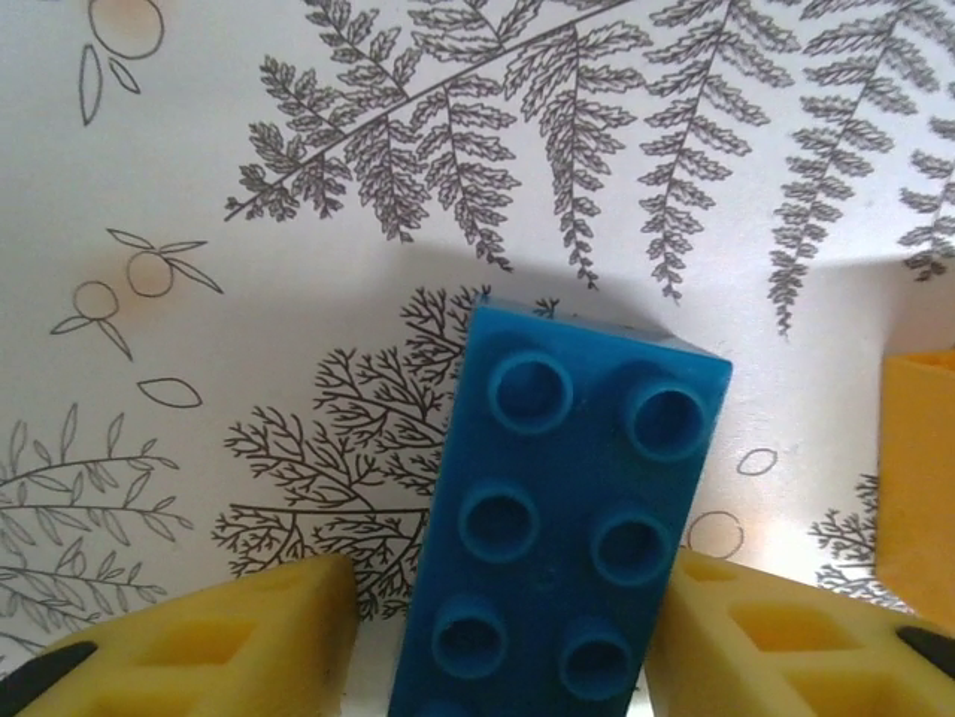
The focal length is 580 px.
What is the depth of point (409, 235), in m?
0.08
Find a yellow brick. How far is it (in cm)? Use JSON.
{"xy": [916, 436], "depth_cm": 8.3}
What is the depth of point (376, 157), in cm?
8.2
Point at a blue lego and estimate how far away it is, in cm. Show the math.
Position in the image: (582, 432)
Endpoints: (433, 506), (674, 558)
Size in the image = √((674 - 433)² + (558 - 506)²) = 247 px
Real size ≈ 3.0 cm
Distance from the camera = focal length × real size / size in the image = 580 × 3.0 / 247 = 7.0 cm
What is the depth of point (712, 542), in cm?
9.4
